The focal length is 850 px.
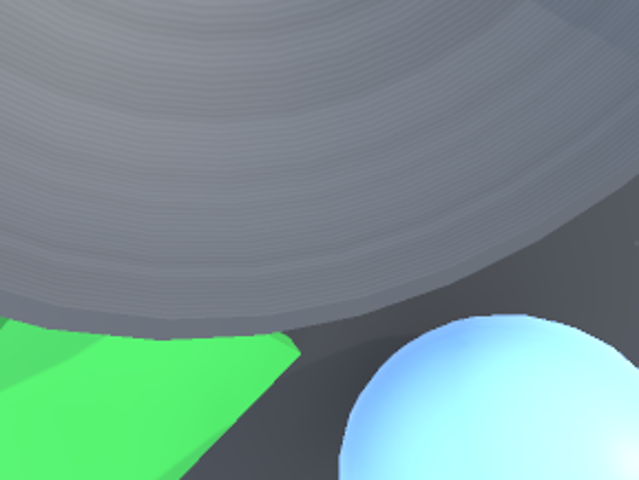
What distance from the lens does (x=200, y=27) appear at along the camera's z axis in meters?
0.109

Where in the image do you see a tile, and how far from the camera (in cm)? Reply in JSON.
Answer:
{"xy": [71, 421], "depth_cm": 14.6}

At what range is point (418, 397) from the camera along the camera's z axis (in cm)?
15.6

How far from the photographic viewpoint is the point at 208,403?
0.161 meters

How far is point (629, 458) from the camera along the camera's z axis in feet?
0.479

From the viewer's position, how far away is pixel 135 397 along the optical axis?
15.0cm

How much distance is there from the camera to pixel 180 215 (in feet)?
0.330
